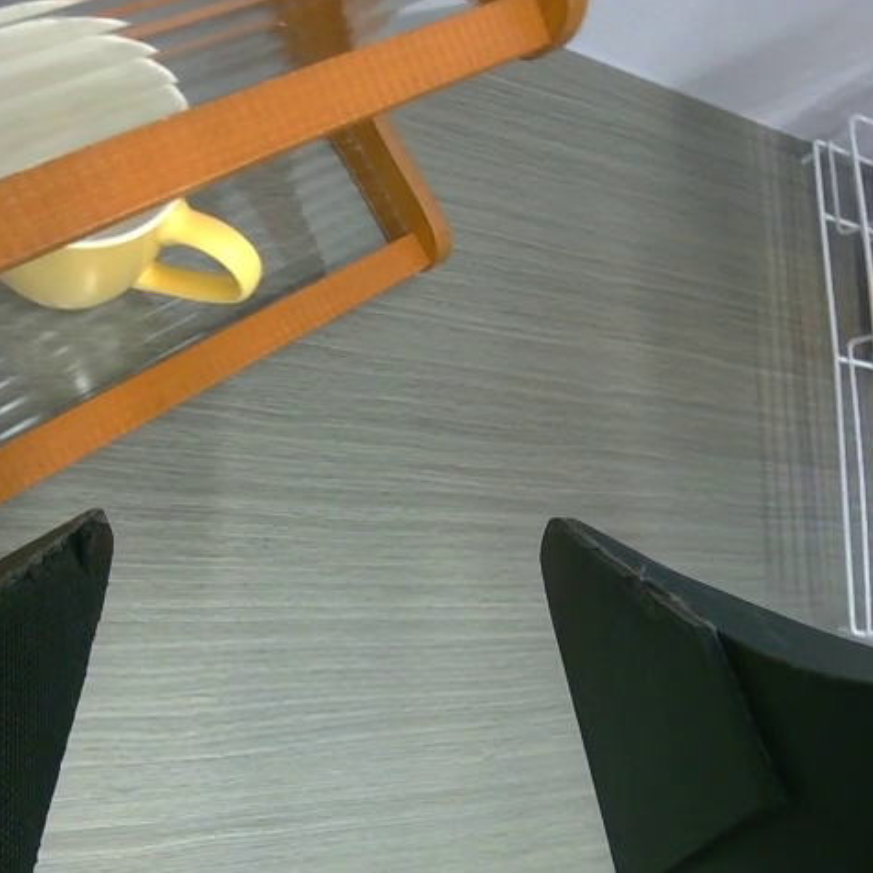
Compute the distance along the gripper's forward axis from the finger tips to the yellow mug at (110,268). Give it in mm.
About 132 millimeters, forward only.
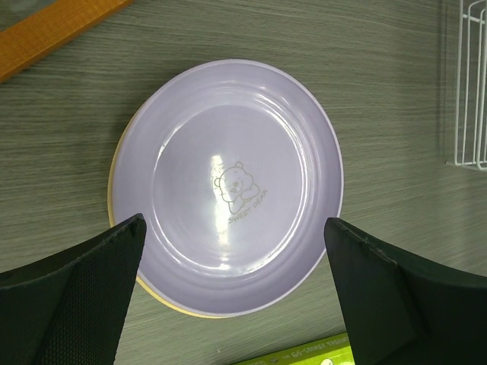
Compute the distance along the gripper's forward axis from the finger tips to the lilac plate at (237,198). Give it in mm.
About 69 millimeters, forward only.
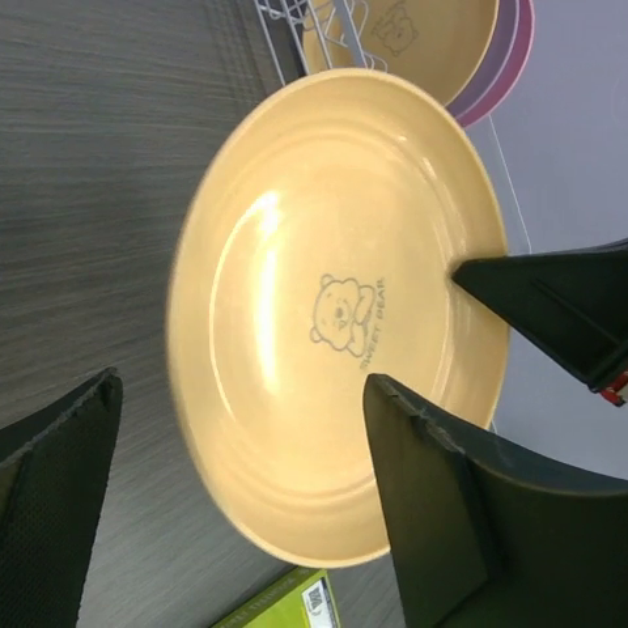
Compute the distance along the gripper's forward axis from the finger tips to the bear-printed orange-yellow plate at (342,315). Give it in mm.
About 62 millimeters, forward only.
